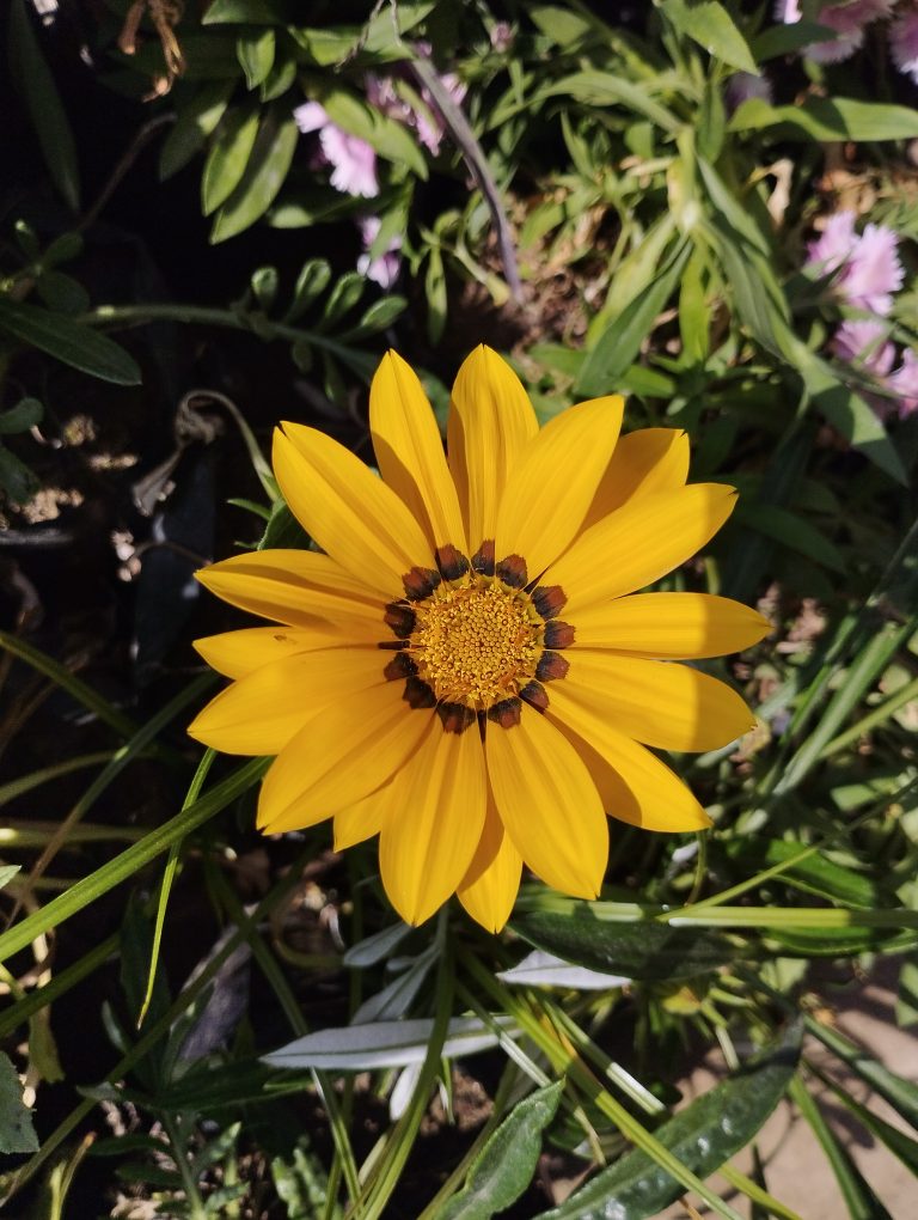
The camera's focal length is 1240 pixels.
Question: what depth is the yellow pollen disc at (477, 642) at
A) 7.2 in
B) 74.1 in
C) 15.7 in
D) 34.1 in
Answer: A) 7.2 in

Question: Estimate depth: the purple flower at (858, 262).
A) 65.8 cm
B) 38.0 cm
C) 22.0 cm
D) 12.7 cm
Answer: C) 22.0 cm

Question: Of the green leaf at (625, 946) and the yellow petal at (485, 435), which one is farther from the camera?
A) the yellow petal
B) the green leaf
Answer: B) the green leaf

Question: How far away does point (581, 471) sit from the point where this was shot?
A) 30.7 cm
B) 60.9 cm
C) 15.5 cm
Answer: C) 15.5 cm

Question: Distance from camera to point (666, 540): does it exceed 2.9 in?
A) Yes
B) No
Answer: A) Yes

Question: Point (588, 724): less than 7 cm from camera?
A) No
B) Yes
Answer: A) No

